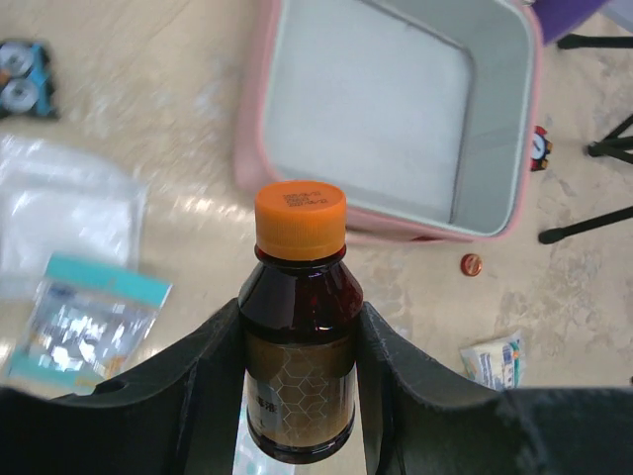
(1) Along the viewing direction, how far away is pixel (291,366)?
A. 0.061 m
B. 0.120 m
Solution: B
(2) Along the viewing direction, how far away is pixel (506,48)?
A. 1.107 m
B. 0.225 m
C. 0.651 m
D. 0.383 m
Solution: D
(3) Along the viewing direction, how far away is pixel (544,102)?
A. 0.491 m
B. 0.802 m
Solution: A
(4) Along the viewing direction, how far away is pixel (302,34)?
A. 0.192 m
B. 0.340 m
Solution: B
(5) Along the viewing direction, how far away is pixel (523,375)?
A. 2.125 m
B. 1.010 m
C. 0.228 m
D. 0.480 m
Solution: D
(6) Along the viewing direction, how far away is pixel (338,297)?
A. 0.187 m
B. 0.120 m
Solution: B
